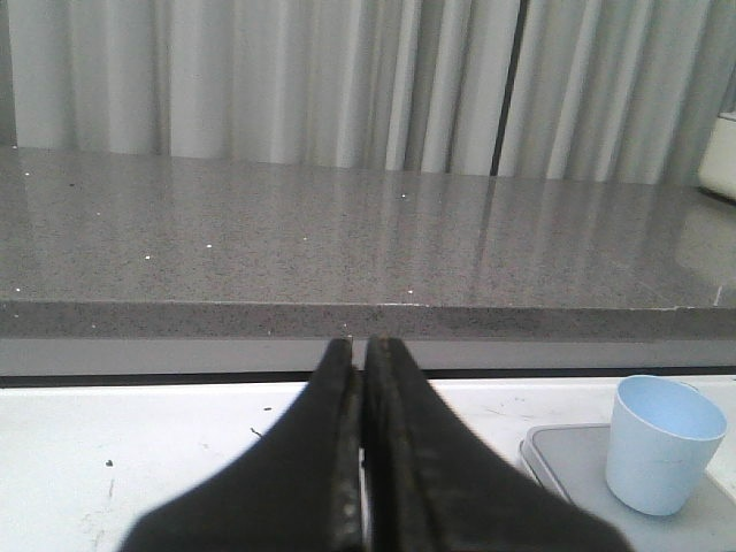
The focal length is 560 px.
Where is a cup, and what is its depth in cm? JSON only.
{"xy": [652, 436], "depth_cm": 39.9}
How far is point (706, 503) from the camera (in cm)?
44.7
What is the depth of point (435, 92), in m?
1.18
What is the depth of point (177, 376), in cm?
60.3
